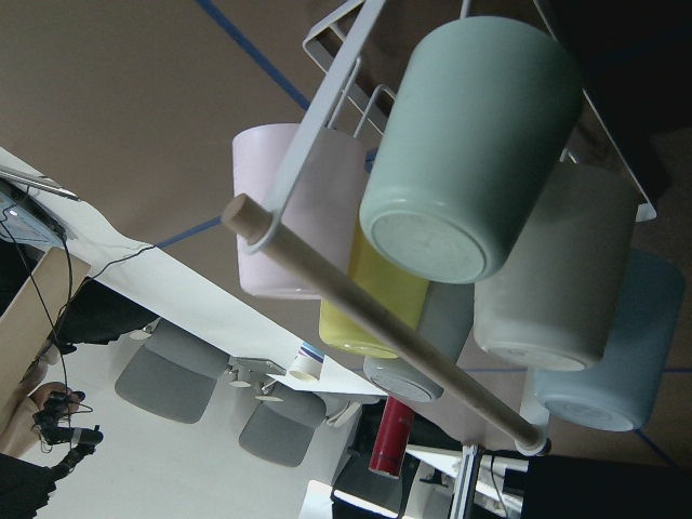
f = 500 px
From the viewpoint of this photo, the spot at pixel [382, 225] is 18.6 cm away.
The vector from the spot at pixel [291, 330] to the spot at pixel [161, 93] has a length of 47.3 cm.
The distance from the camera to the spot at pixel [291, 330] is 81.1 cm.
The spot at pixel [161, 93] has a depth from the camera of 41.3 cm.
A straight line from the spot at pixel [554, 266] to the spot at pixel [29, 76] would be 47.0 cm long.
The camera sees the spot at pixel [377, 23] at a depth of 29.6 cm.
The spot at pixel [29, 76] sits 44.8 cm from the camera.
